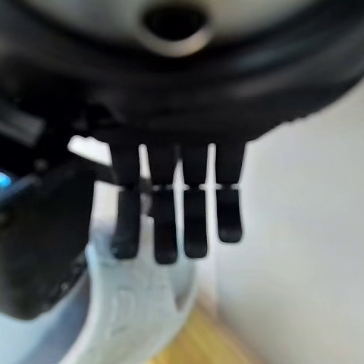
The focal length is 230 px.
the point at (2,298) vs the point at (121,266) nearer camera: The point at (2,298).
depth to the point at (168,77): 4.8 centimetres.
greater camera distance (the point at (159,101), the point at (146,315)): The point at (146,315).
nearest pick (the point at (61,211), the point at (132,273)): The point at (61,211).
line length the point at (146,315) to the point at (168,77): 11.1 centimetres.
